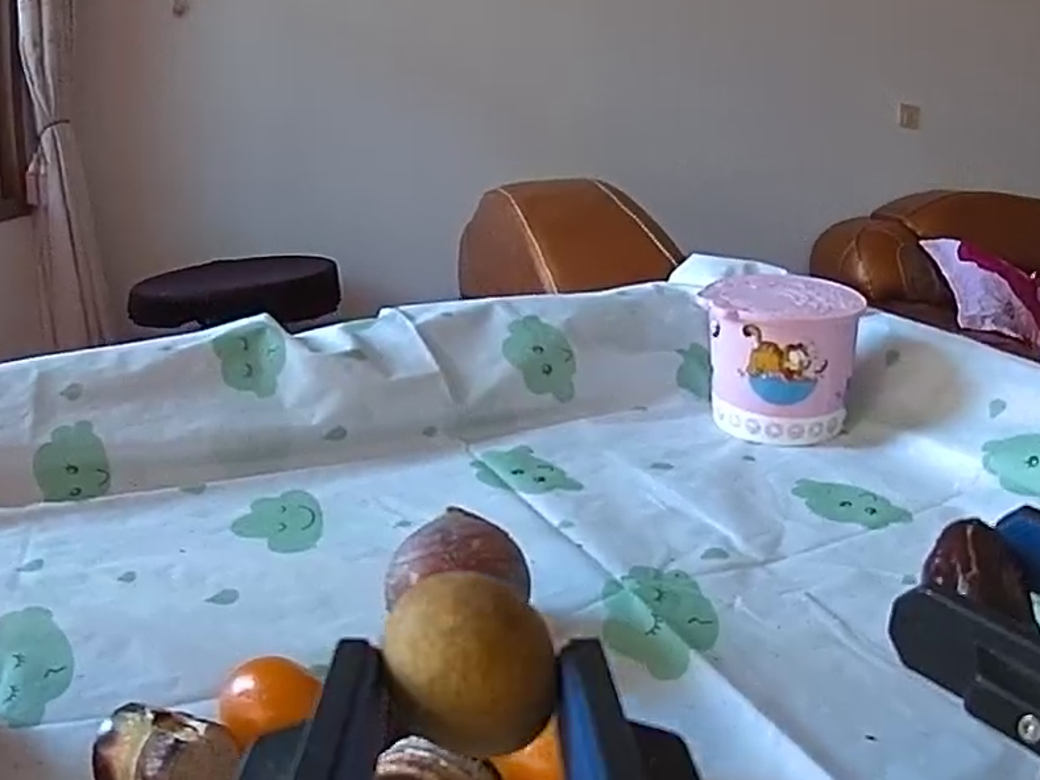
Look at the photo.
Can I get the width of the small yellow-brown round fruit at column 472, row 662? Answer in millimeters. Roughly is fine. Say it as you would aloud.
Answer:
twenty-four millimetres
